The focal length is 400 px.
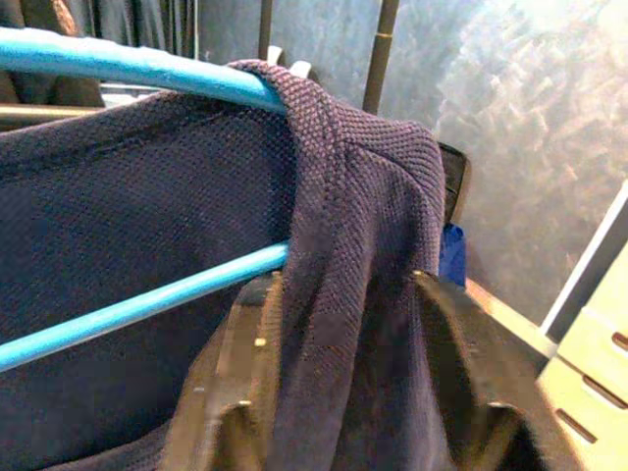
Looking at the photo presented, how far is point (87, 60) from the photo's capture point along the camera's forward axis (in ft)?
0.24

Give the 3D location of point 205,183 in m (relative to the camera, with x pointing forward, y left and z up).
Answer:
(0.098, 0.027, 0.011)

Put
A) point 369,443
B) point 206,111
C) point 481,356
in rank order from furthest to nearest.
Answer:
1. point 369,443
2. point 206,111
3. point 481,356

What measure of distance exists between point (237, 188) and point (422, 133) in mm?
52

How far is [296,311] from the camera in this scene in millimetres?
99

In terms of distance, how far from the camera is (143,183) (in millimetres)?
93

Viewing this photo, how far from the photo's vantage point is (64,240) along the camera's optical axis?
0.10m

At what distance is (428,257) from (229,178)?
0.06 meters

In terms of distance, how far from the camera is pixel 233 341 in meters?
0.07

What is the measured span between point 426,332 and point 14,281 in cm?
9.9

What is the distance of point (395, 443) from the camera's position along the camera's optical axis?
133mm

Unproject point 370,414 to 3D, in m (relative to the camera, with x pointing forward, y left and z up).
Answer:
(0.103, -0.015, -0.050)

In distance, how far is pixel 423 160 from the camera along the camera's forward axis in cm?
10.6

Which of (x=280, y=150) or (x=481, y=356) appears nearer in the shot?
(x=481, y=356)

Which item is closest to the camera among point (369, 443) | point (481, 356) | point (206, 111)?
point (481, 356)

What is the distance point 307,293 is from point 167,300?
0.03 meters

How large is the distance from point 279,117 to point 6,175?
6.5 centimetres

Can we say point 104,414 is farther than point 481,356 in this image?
Yes

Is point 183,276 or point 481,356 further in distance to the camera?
point 183,276

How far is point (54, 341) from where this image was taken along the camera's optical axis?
0.09 m

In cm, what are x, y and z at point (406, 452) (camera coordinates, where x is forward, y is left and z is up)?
(13.3, -3.2, -7.8)

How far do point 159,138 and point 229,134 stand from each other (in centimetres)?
1.6

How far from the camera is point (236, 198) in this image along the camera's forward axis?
10.0 centimetres
